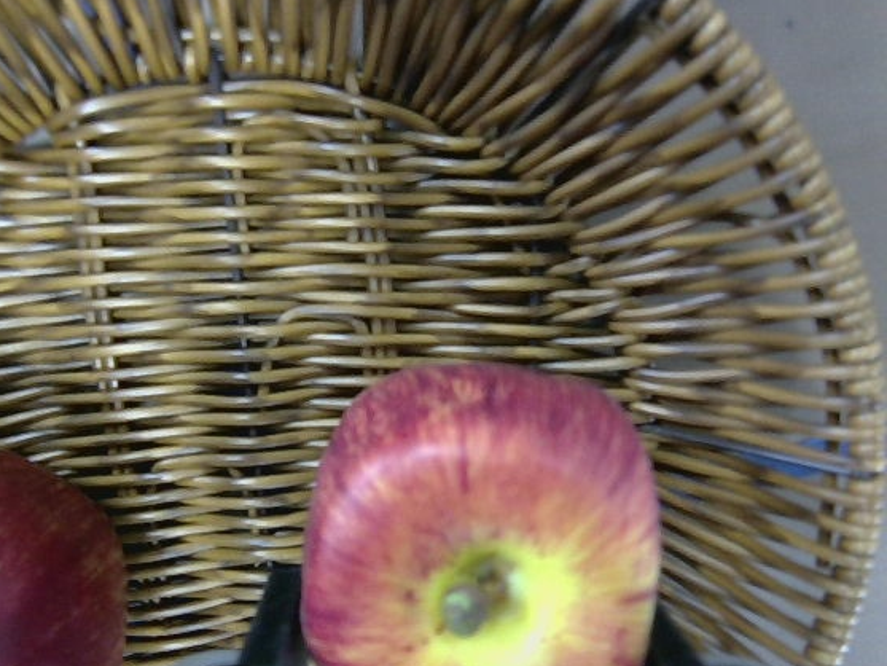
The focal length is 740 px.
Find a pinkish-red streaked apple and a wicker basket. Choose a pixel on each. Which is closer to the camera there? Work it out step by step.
Pinkish-red streaked apple: pixel (481, 553), depth: about 11.8 cm
Wicker basket: pixel (171, 217), depth: about 18.0 cm
Compare the depths: 11.8 < 18.0
Closer to the camera: pinkish-red streaked apple
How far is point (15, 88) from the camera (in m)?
0.168
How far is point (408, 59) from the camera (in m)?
0.171
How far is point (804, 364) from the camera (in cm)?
16.1
